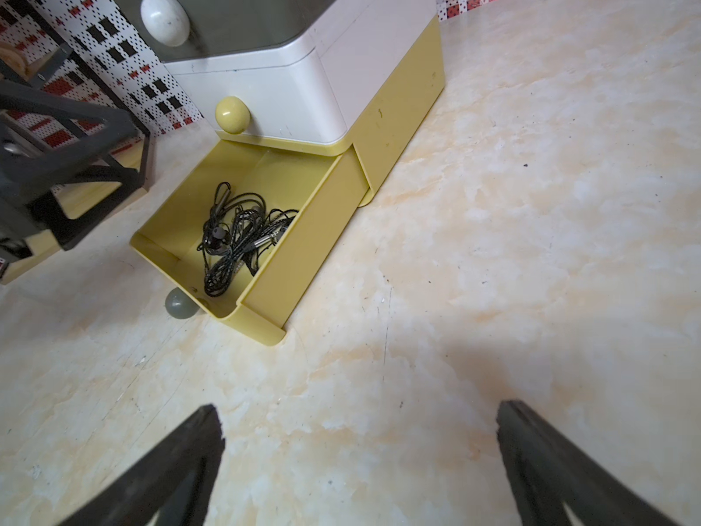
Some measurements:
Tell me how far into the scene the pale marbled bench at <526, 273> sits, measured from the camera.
207mm
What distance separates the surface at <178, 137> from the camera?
586mm
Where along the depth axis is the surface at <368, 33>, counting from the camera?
227mm
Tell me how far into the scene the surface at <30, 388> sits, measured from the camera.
345mm
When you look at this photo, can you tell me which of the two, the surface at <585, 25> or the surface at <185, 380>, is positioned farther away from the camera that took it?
The surface at <585, 25>
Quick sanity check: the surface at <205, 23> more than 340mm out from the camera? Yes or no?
No
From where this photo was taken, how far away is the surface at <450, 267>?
231mm
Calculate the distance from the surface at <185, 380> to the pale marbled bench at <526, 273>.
296mm
